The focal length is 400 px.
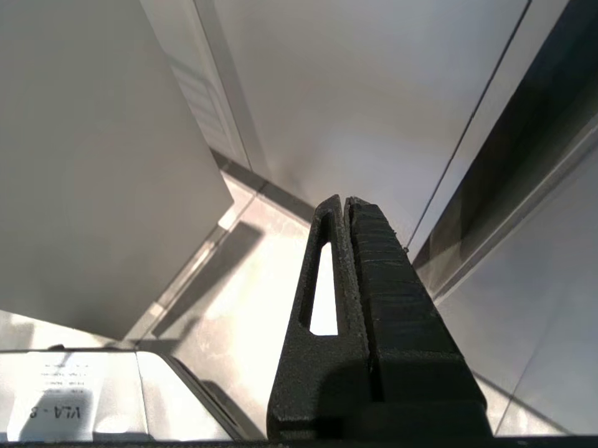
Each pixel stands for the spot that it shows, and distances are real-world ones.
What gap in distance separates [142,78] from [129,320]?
38.4cm

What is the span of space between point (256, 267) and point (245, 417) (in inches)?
10.18

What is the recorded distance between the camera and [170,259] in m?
0.641

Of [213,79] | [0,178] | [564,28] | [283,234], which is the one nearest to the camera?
[564,28]

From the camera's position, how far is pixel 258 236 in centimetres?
78.2

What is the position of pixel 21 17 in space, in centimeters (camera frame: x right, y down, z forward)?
(-19.6, -14.6, 28.8)

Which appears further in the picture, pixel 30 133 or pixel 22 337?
pixel 22 337

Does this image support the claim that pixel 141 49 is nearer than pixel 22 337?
Yes

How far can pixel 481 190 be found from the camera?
0.392 metres

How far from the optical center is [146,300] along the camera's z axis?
0.637 m

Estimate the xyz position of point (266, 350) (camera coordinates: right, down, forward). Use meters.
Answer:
(-0.057, 0.222, 0.699)

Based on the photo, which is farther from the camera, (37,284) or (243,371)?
(243,371)

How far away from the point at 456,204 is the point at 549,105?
0.618 ft

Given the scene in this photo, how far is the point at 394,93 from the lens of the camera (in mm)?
369

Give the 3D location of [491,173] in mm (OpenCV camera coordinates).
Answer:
(179, -47, 362)

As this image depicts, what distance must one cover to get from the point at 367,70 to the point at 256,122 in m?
0.252

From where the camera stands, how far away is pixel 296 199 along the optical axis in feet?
2.652

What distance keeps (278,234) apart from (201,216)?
0.178m

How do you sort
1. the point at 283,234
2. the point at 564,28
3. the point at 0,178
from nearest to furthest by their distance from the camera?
the point at 564,28
the point at 0,178
the point at 283,234

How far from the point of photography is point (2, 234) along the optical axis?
0.356 metres

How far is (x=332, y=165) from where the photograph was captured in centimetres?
55.5

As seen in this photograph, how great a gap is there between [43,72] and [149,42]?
0.337 feet

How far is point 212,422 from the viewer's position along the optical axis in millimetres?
448
